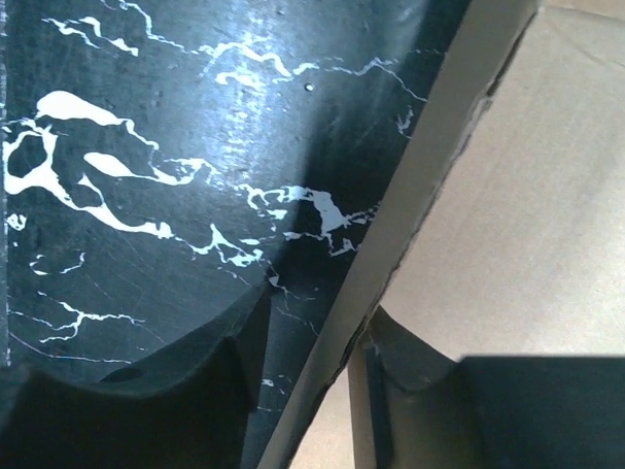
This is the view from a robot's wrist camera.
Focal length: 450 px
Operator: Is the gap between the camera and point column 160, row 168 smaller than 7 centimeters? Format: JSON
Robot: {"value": false}
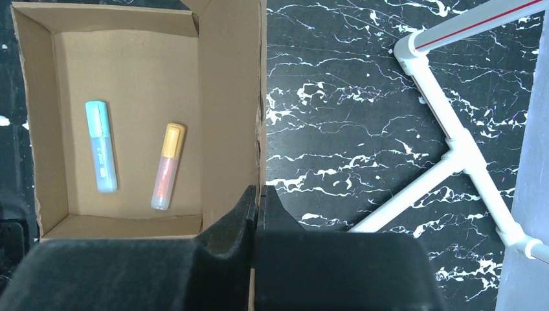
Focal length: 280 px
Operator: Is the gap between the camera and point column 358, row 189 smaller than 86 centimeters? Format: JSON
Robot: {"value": true}
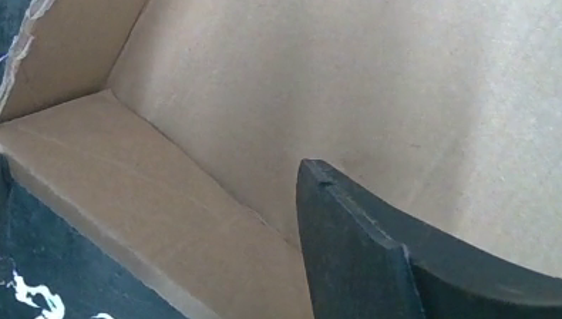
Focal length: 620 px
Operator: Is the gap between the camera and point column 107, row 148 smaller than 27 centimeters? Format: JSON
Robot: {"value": true}
